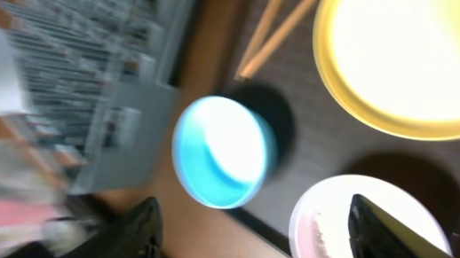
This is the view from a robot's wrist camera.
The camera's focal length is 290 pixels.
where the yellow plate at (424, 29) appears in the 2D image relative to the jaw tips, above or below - Above.
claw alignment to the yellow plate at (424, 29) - 15.3 cm to the right and 3.6 cm up.
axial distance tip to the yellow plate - 19.0 cm.
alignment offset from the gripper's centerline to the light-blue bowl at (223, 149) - 3.5 cm to the left and 11.8 cm down.
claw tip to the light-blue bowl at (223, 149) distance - 26.9 cm.
